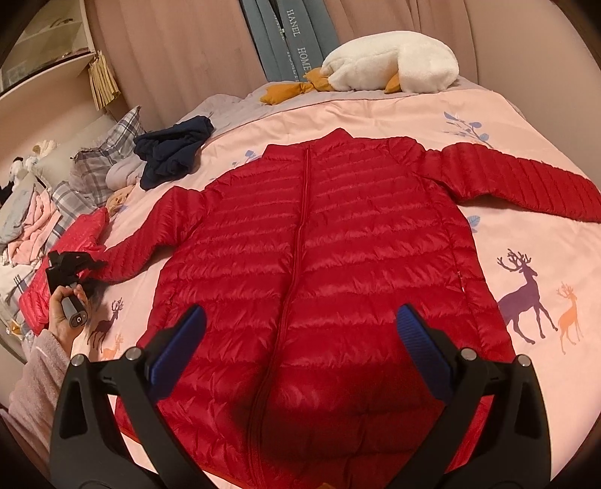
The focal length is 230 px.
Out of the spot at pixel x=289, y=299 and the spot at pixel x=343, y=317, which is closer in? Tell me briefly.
The spot at pixel x=343, y=317 is the nearer one.

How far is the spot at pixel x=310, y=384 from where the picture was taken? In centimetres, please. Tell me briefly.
Estimated at 14.0 cm.

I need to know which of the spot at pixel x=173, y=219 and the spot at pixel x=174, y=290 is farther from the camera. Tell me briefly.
It's the spot at pixel x=173, y=219.

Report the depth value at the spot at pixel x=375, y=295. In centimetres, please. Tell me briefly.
Its depth is about 18.9 cm.

